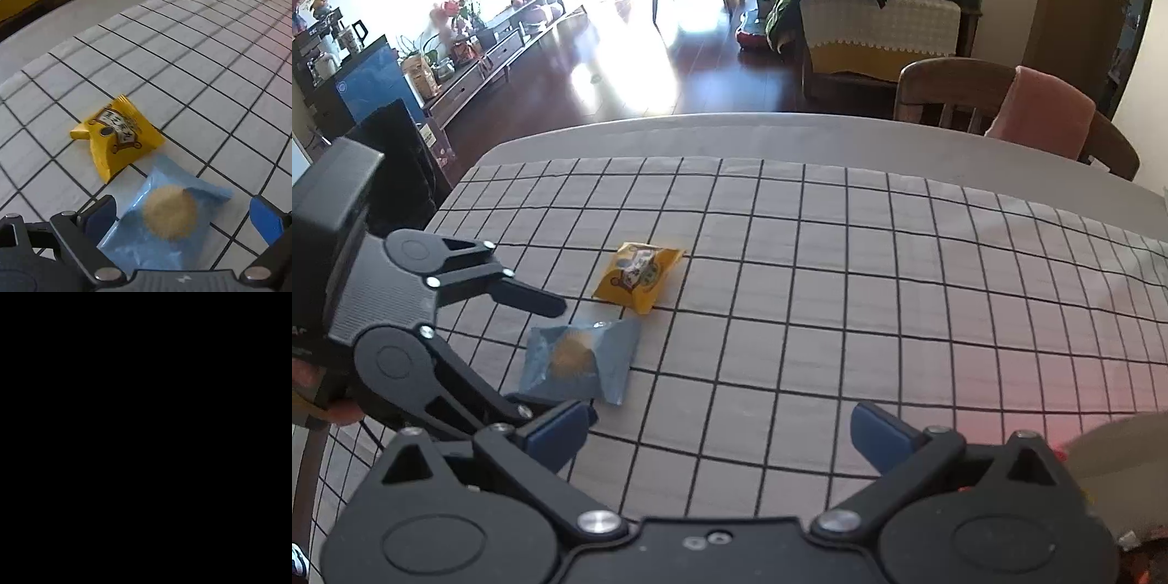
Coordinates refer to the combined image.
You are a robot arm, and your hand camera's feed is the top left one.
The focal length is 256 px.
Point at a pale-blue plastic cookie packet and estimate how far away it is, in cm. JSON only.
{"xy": [164, 223], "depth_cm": 15.1}
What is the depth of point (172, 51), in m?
0.28
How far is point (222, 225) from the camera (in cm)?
17.2
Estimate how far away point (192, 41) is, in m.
0.29
